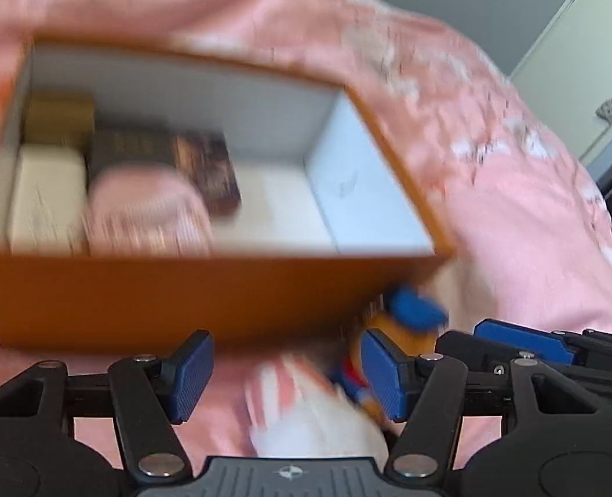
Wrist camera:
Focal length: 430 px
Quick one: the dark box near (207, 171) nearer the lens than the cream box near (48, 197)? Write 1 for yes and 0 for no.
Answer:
0
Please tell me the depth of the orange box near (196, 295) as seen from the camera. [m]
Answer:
0.224 meters
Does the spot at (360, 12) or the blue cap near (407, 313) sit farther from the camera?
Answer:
the spot at (360, 12)
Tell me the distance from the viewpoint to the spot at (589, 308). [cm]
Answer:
34.7 centimeters
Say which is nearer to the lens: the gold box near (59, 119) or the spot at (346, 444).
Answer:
the spot at (346, 444)
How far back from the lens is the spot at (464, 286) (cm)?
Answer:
40.7 centimeters
